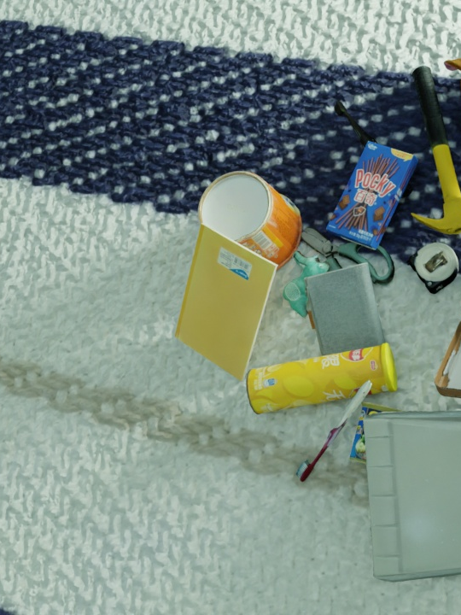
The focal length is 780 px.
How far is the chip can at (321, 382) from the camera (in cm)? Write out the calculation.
Opposite edges: (247, 391), (394, 366)
True size across the view ≈ 21.8 cm
Size in pixels = √((394 - 247)² + (391 - 366)²) = 149 px
Depth = focal length × true size / size in pixels = 780 × 21.8 / 149 = 114.1 cm
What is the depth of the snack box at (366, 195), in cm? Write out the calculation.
Opposite edges: (393, 148), (350, 241)
True size across the view ≈ 15.7 cm
Size in pixels = √((393 - 350)² + (241 - 148)²) = 102 px
Depth = focal length × true size / size in pixels = 780 × 15.7 / 102 = 120.1 cm
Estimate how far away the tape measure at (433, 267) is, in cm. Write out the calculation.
Opposite edges: (423, 245), (450, 282)
True size across the view ≈ 6.9 cm
Size in pixels = √((450 - 423)² + (282 - 245)²) = 46 px
Depth = focal length × true size / size in pixels = 780 × 6.9 / 46 = 117.0 cm
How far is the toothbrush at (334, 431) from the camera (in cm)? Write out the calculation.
Opposite edges: (371, 383), (299, 479)
True size across the view ≈ 17.2 cm
Size in pixels = √((371 - 299)² + (479 - 383)²) = 120 px
Depth = focal length × true size / size in pixels = 780 × 17.2 / 120 = 111.8 cm
